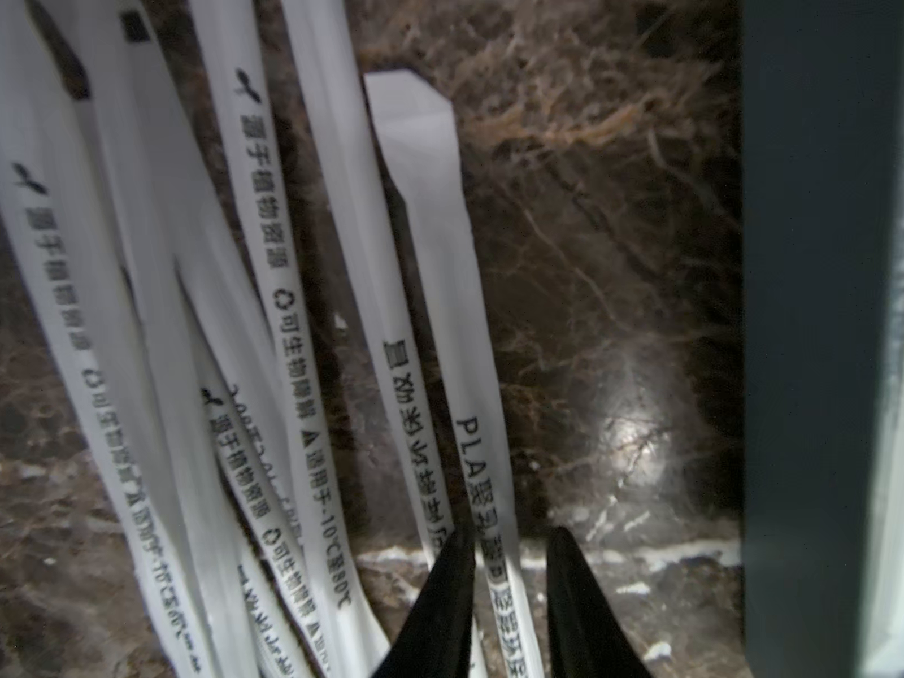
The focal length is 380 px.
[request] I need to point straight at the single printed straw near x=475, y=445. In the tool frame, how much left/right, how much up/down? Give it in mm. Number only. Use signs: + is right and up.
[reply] -7, 24
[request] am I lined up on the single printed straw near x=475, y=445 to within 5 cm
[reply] yes
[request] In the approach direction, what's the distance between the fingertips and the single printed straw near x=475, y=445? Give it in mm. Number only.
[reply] 7
